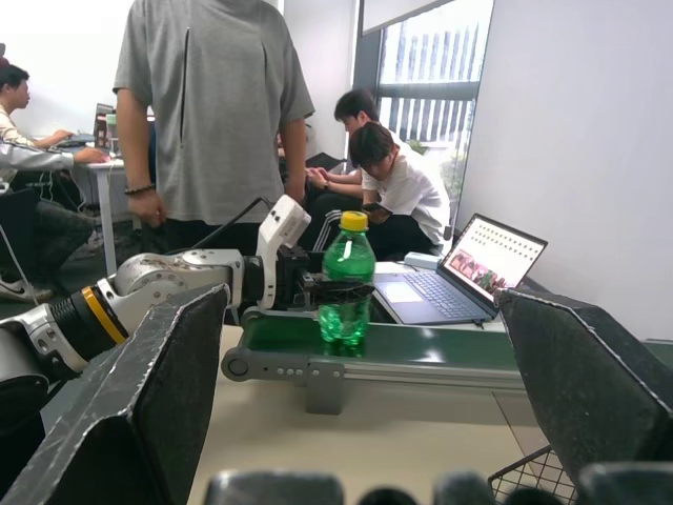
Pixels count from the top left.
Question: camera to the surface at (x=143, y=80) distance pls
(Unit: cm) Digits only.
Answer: 98.4

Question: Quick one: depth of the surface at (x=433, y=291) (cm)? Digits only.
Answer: 115.6

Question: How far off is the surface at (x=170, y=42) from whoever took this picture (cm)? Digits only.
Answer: 96.2

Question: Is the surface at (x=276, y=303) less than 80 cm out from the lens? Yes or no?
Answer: Yes.

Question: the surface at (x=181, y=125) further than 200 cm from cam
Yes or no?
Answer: No.

